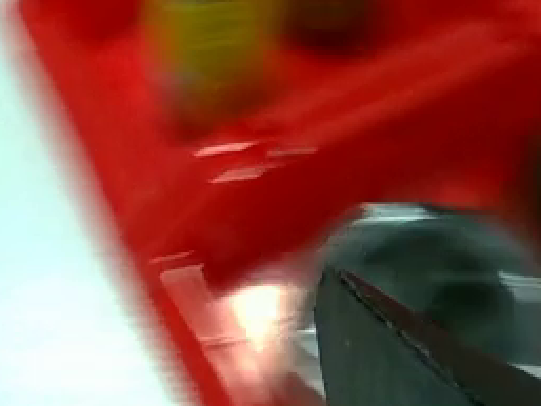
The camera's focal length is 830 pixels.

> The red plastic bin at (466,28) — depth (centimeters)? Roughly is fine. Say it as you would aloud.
twenty-eight centimetres
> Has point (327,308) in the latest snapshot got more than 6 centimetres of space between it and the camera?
yes
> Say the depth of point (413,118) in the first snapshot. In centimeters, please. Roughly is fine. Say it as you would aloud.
twenty-eight centimetres
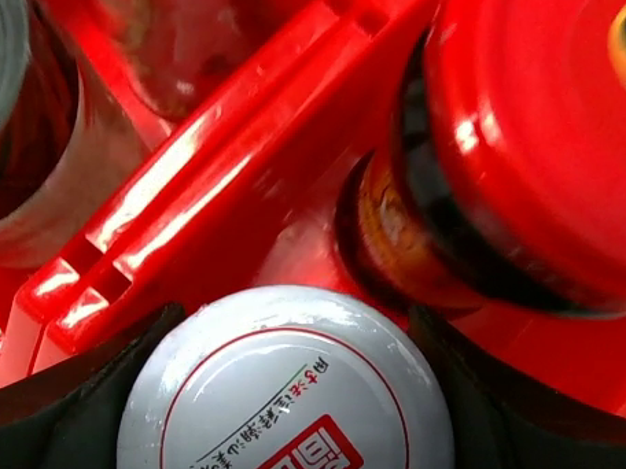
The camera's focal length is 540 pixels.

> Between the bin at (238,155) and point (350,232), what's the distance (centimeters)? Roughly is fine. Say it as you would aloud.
five centimetres
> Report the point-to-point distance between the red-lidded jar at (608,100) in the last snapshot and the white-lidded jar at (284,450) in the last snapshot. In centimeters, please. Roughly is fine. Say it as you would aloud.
seven centimetres
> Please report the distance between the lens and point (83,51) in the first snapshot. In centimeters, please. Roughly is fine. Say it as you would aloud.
thirty-four centimetres
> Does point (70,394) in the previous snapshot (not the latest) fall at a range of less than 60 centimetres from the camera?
yes
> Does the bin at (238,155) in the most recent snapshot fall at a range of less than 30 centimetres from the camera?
yes
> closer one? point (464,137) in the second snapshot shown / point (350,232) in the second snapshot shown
point (464,137) in the second snapshot shown
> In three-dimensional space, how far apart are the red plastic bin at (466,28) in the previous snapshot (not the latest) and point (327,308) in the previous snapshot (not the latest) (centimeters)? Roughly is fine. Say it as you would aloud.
sixteen centimetres
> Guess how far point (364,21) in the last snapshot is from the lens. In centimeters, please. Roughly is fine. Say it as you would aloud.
thirteen centimetres
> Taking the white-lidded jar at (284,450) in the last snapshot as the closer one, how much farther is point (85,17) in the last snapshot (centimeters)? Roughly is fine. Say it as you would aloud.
twelve centimetres
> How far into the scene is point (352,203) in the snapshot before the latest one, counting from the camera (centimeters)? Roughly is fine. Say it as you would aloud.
thirty centimetres
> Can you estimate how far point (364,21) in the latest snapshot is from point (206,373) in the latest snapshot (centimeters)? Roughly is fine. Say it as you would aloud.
nine centimetres
